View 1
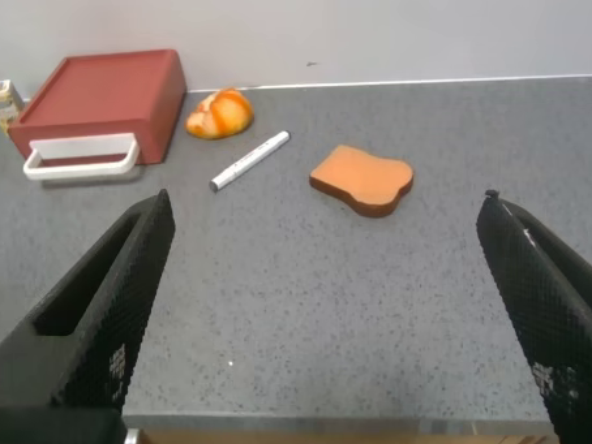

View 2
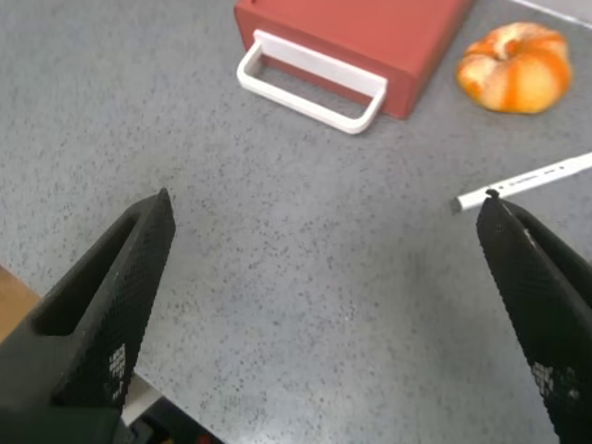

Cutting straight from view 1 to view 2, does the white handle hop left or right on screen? Right.
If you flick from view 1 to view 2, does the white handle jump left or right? Right.
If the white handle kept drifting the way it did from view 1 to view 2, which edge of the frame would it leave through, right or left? Right.
